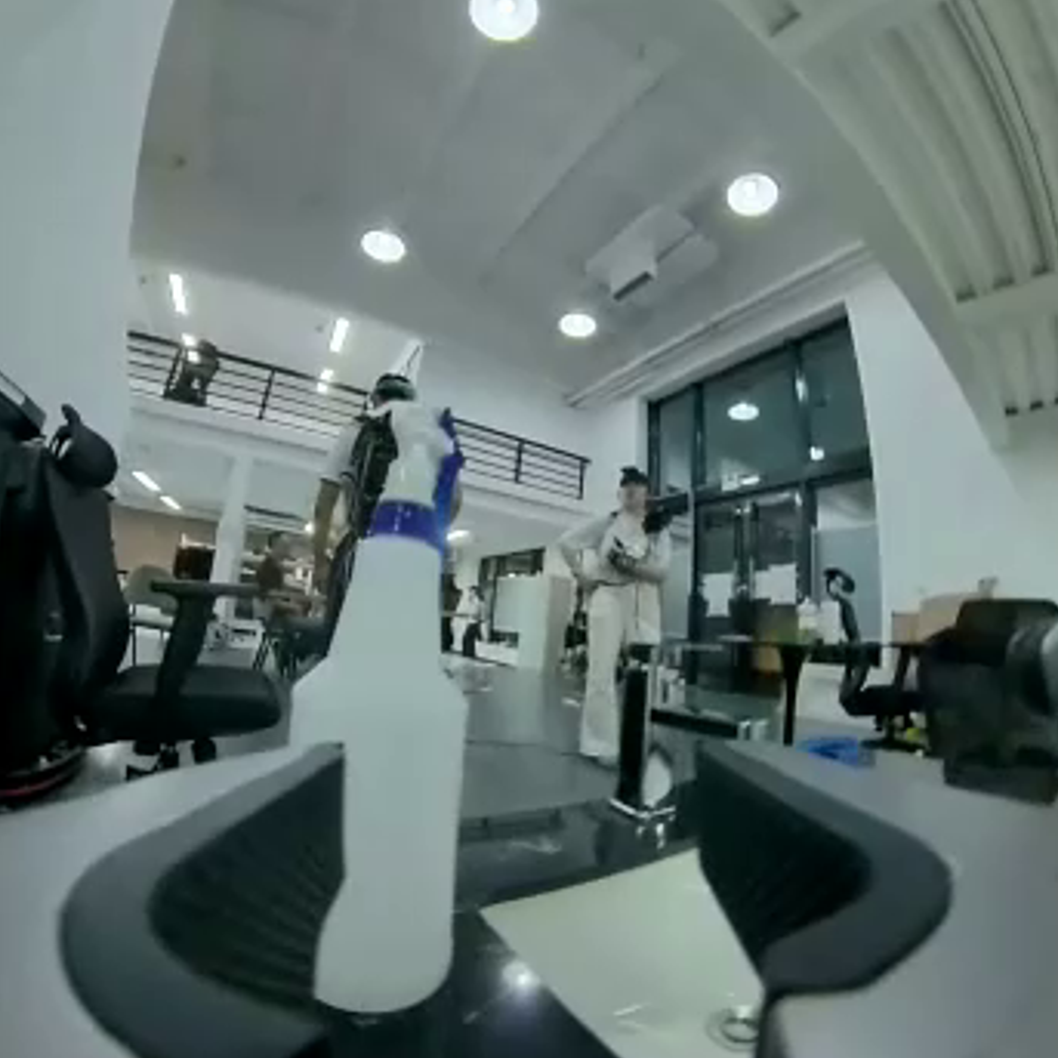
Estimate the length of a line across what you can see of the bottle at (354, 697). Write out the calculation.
Physical span ≈ 7.1 cm
Endpoints: (294, 697), (464, 697)
Span in the image = 464 - 294 = 170 px
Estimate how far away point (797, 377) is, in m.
5.088
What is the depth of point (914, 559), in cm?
346.1
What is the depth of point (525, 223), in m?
5.010
